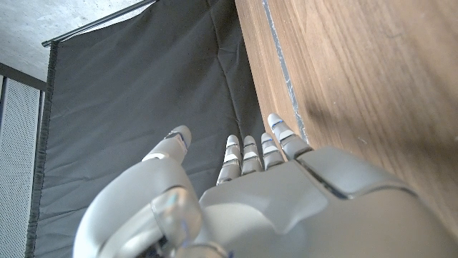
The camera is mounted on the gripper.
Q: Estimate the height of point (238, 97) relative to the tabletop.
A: 5.9 centimetres
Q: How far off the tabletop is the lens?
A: 9.9 centimetres
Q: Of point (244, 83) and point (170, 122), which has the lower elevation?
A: Point (244, 83)
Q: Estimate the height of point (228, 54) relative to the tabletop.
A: 6.4 centimetres
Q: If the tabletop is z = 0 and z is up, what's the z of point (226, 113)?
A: 11.2 centimetres
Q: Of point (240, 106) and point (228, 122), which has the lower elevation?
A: Point (240, 106)
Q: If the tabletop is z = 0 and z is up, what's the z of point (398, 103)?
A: 0.0 centimetres
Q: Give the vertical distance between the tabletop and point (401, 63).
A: 0.0 centimetres
